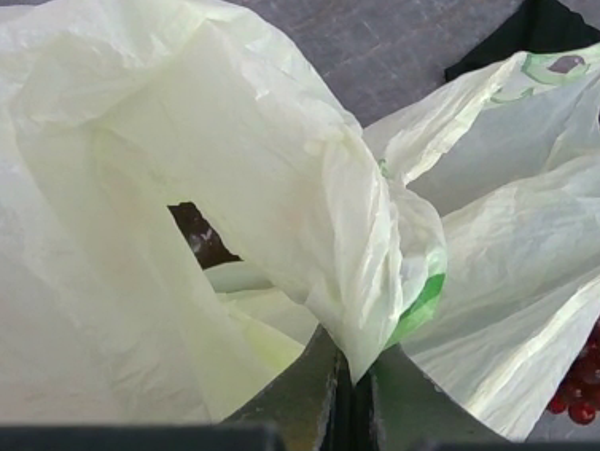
**How far away from the viewer does pixel (x=104, y=295) sit (cm)?**
16.8 centimeters

**What margin of depth does pixel (x=545, y=416) have over pixel (x=164, y=26) (cm)?**
36.1 centimeters

**distance camera pixel (x=233, y=66)
I need it in cm.**
14.4 centimeters

**Less than 9 centimeters from the camera: is that where pixel (x=333, y=346) is?**
no

**Figure out whether pixel (x=315, y=403) or pixel (x=96, y=309) is nearer the camera.**
pixel (x=315, y=403)

**dist pixel (x=104, y=295) to pixel (x=233, y=66) (cm)?**
6.9 centimeters

